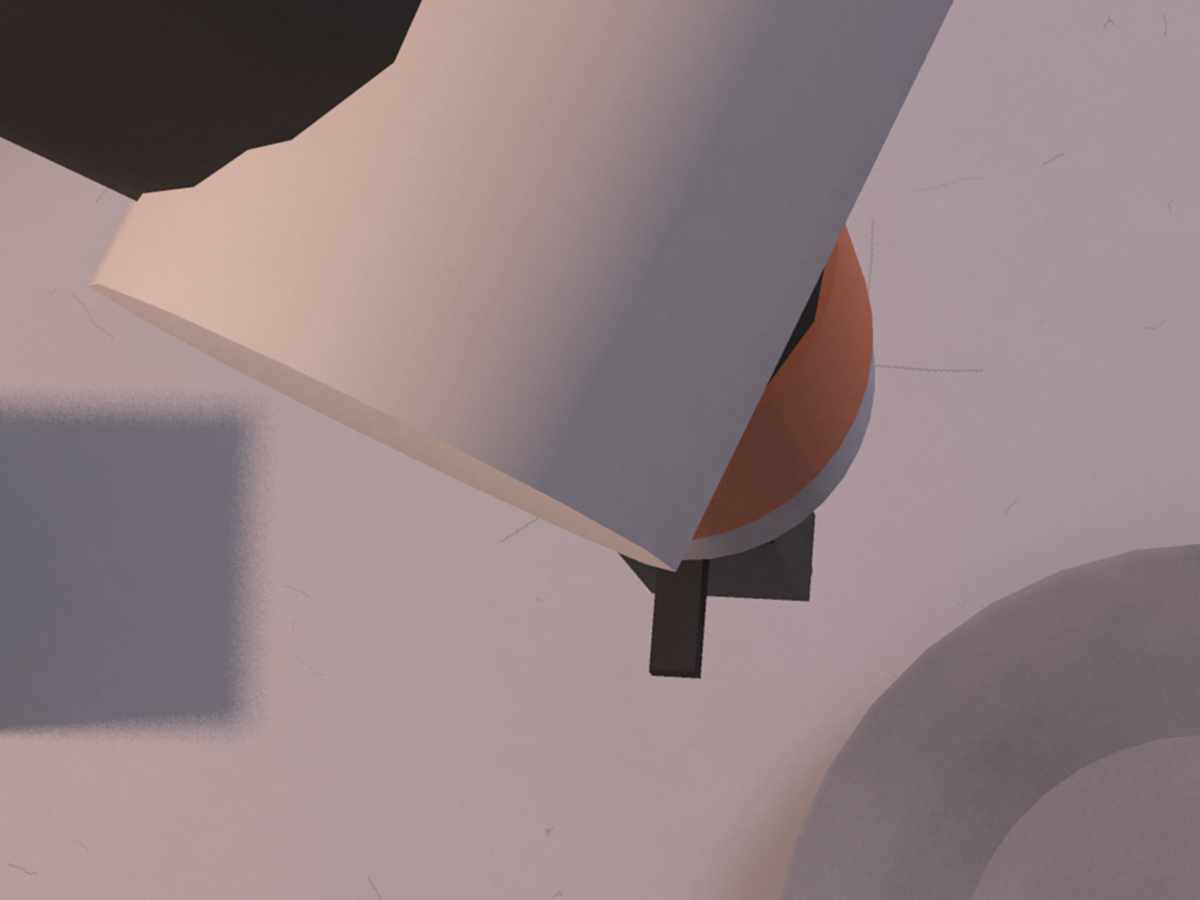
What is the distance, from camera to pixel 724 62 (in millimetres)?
505

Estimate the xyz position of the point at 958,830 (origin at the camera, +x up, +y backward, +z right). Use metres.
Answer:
(-0.097, -0.982, 0.091)

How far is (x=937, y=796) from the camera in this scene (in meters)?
0.978

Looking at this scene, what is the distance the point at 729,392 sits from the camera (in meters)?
0.524

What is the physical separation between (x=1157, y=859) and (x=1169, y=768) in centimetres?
2.3

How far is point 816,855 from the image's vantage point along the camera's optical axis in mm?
968

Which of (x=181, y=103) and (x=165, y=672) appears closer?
(x=181, y=103)

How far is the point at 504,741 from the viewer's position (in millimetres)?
991

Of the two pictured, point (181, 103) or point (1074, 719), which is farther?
point (1074, 719)

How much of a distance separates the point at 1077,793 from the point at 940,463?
9.2cm

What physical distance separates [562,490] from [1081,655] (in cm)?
49.4

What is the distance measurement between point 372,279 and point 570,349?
1.08 inches

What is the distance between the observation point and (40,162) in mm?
1002

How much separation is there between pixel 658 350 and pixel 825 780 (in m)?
0.472

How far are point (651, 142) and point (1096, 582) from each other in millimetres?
490

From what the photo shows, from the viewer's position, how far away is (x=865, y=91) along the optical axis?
523 millimetres

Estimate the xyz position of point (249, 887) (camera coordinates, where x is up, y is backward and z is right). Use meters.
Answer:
(-0.112, -0.988, -0.090)

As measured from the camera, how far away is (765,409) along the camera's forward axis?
23.97 inches

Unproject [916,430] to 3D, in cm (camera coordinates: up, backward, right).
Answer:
(0.5, -99.7, 8.2)

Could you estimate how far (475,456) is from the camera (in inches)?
19.64
